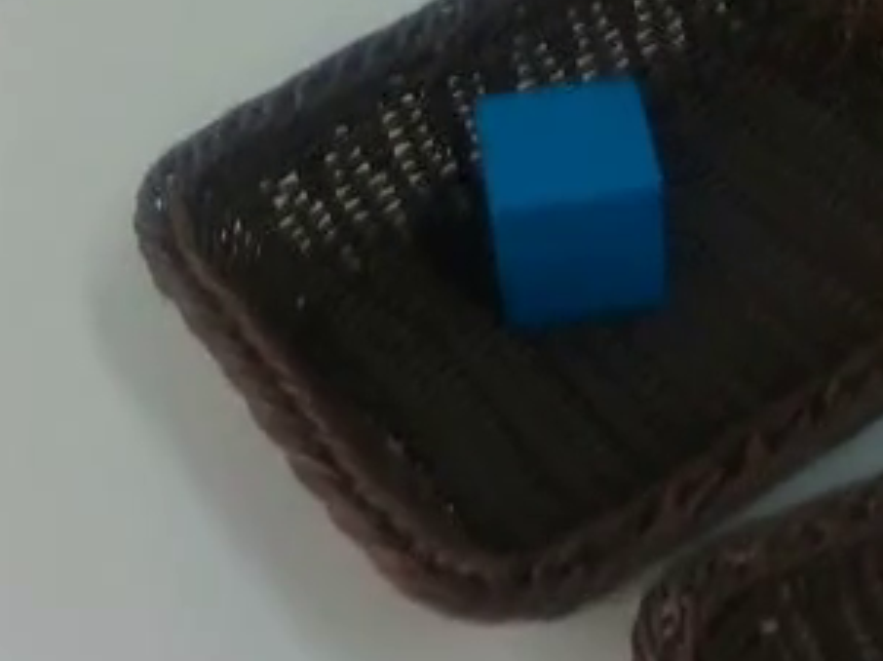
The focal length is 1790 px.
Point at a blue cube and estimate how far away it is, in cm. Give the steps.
Pixel: (571, 165)
Edges: (559, 88), (592, 317)
Span in the image = √((592 - 559)² + (317 - 88)²) = 231 px
True span ≈ 6.8 cm
Depth = focal length × true span / span in the image = 1790 × 6.8 / 231 = 52.7 cm
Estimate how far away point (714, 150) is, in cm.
57.4
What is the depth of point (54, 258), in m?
0.60
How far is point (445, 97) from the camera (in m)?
0.55
